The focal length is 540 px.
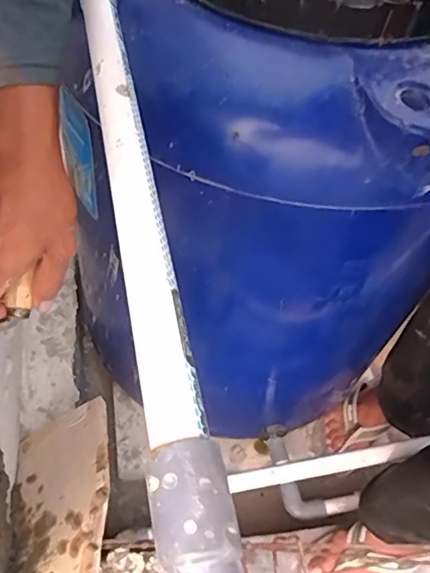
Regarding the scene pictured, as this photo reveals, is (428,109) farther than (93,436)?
No

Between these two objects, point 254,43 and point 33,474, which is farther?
point 33,474

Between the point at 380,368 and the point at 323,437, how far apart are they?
0.184 metres

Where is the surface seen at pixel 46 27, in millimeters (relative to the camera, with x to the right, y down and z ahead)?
(-122, -187, 371)

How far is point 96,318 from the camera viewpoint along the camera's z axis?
1027 millimetres

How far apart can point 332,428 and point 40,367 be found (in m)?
0.607

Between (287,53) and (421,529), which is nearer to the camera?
(287,53)

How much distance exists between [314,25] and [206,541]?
47.4cm

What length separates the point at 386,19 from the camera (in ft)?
1.703

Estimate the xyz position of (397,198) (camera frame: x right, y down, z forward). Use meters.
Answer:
(0.180, -0.089, 0.564)

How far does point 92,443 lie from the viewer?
80.5cm

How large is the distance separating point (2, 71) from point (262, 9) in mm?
279

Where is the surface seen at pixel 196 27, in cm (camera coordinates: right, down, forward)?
(-2.0, -26.6, 54.6)

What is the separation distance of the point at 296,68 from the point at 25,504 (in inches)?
27.37

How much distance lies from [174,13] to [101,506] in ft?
2.026

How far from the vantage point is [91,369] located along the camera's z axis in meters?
1.280

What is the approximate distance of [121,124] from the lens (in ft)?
1.068

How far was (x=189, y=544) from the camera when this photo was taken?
0.199m

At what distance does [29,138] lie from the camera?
15.18 inches

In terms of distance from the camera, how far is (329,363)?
0.940 meters

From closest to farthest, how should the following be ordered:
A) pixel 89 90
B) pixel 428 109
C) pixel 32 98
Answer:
pixel 32 98, pixel 428 109, pixel 89 90

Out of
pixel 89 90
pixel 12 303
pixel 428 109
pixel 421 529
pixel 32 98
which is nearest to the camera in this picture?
pixel 32 98

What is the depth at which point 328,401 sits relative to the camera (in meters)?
1.096
